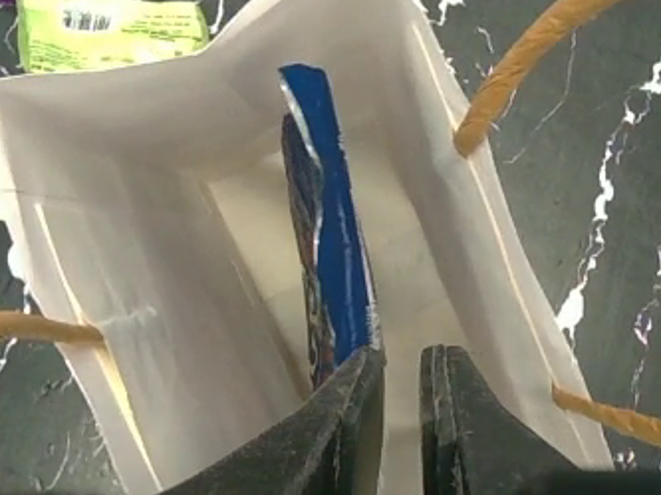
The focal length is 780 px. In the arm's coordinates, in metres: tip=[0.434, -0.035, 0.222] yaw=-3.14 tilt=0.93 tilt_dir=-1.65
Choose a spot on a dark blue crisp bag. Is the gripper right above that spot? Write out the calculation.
Dark blue crisp bag: at (330, 243)
Where the gripper would land: (366, 327)
Gap right in the image ≈ -0.014 m
Gap up in the image ≈ 0.024 m
Image right, in the arm's axes = (cos(yaw), sin(yaw)) = (cos(-3.14), sin(-3.14)) = (-1.000, -0.002)
Image up, in the arm's axes = (-sin(yaw), cos(yaw)) = (0.002, -1.000)
Move = gap right * image right + gap up * image up = -0.014 * (-1.000, -0.002) + 0.024 * (0.002, -1.000) = (0.014, -0.024) m
Target = tip + move = (0.434, -0.035) + (0.014, -0.024) = (0.448, -0.059) m
Length of the move = sqrt(0.014^2 + (-0.024)^2) = 0.028 m
Lined up (within 0.02 m)? 0.028 >= 0.02, so no
